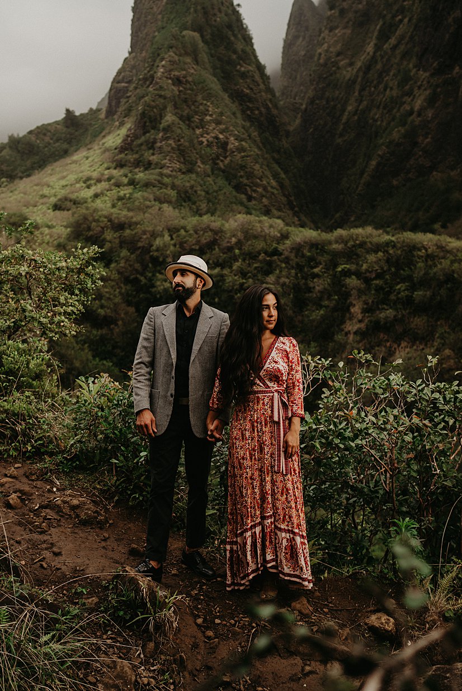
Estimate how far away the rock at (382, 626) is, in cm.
259.2
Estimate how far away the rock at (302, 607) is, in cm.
280.3
